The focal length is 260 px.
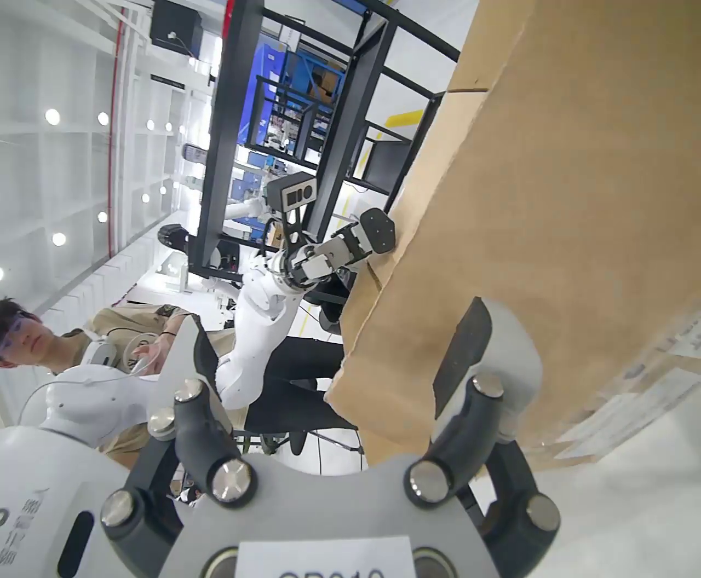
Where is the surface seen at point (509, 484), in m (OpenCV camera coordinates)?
(0.047, 0.056, 0.072)

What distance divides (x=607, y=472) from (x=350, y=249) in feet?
1.15

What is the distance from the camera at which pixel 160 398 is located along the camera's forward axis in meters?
0.08

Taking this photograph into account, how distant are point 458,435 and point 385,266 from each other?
1.027 ft

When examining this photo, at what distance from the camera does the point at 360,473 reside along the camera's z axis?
0.199 feet

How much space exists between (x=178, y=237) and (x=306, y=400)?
47.87 inches

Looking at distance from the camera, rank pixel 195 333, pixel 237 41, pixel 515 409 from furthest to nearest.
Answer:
pixel 237 41
pixel 195 333
pixel 515 409

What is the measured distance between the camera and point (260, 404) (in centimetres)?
86.1

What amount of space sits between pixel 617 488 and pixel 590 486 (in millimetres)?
25

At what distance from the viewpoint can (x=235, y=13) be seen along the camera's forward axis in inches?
20.67

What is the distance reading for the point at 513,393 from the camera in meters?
0.07

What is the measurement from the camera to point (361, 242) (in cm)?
36.0

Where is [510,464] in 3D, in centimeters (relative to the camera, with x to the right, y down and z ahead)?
(5.0, 5.3, 7.5)

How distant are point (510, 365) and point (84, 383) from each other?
59.7 cm

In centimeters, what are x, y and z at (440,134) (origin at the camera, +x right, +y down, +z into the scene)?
(12.2, -18.7, 31.8)

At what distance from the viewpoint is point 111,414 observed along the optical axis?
1.406 ft

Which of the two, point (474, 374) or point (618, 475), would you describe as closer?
point (474, 374)

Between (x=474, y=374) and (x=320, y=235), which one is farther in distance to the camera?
(x=320, y=235)

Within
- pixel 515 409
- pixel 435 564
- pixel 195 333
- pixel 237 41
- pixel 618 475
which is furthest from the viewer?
pixel 237 41

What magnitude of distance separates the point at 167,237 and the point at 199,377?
5.712ft

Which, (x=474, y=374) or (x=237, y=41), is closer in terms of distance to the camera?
(x=474, y=374)

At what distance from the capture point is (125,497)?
6.1cm

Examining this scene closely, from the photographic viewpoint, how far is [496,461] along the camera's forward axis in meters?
0.08
